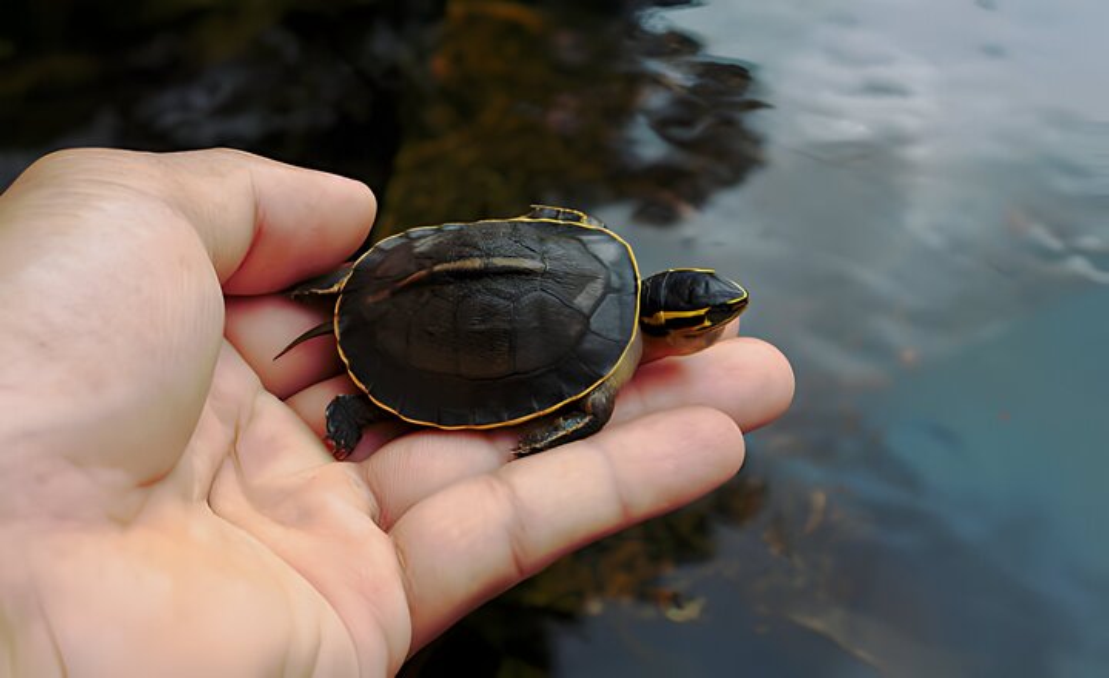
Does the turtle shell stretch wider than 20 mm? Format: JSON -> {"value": true}
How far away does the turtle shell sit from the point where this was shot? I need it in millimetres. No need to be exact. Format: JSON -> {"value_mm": 223}
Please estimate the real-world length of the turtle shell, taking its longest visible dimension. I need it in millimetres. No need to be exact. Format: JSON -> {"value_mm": 58}
